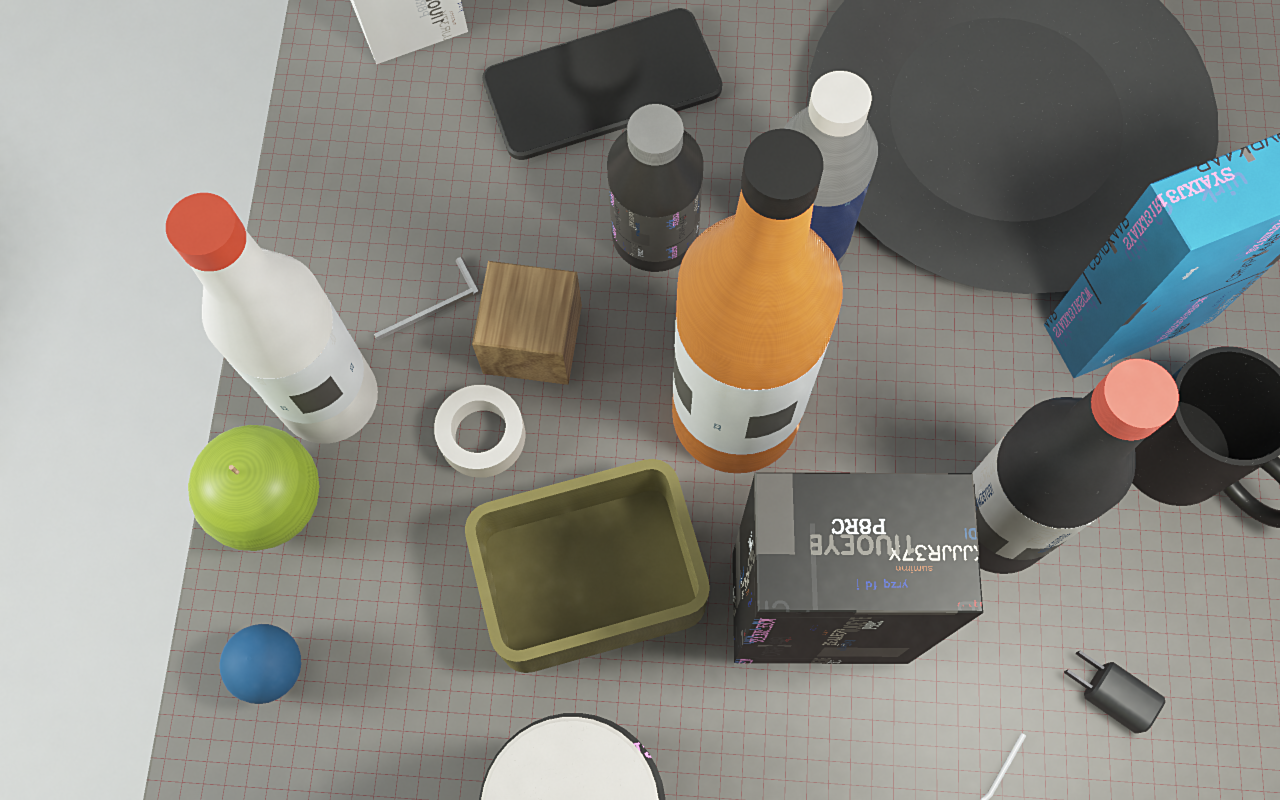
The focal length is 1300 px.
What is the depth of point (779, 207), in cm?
48.9
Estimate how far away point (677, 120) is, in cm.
69.4
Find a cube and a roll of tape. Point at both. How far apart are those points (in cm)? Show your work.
Cube: at (527, 322), depth ≈ 73.7 cm
Roll of tape: at (469, 405), depth ≈ 76.2 cm
Gap across the image ≈ 5.9 cm
Depth gap = 76.2 - 73.7 = 2.5 cm
Straight-line distance = sqrt(gap across the image^2 + depth gap^2) = sqrt(5.9^2 + 2.5^2) = 6.4 cm
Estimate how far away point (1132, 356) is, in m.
0.78
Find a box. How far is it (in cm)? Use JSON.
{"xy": [1174, 259], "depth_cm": 62.3}
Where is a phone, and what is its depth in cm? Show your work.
Position in the image: (600, 82)
Edge pixels: (495, 116), (708, 49)
Apparent size = sqrt((708 - 495)^2 + (116 - 49)^2) = 223 px
True size ≈ 14.5 cm
Depth = focal length * true size / apparent size = 1300 * 14.5 / 223 = 84.5 cm
